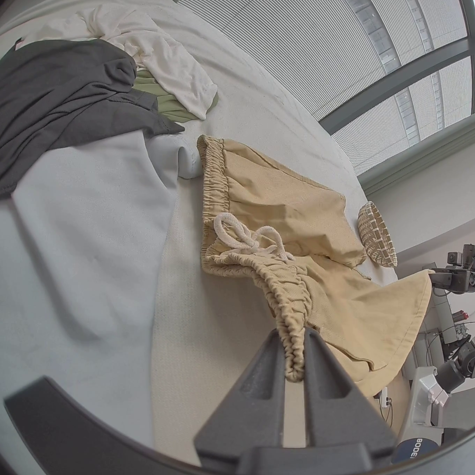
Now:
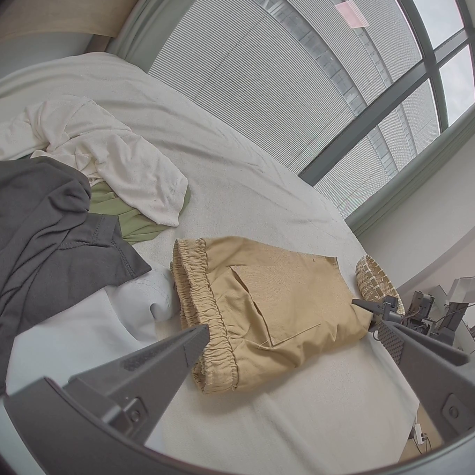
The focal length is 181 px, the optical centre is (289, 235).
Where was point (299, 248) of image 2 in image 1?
[309, 174]
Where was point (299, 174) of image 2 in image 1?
[318, 121]
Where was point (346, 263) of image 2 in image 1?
[350, 208]
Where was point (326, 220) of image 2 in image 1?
[338, 166]
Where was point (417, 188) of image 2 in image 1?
[434, 163]
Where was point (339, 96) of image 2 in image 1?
[374, 54]
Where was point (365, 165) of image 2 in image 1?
[387, 126]
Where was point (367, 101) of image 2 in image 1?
[403, 63]
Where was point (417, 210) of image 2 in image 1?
[430, 184]
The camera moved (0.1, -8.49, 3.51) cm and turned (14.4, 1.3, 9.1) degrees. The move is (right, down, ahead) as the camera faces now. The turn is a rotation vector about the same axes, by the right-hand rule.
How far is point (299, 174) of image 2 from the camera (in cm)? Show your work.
Match in image 1: (318, 121)
Lens distortion: too large to triangulate
Depth by eye ≈ 150.8 cm
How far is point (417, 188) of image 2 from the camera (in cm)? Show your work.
Match in image 1: (434, 163)
Lens distortion: too large to triangulate
Depth by eye ≈ 178.9 cm
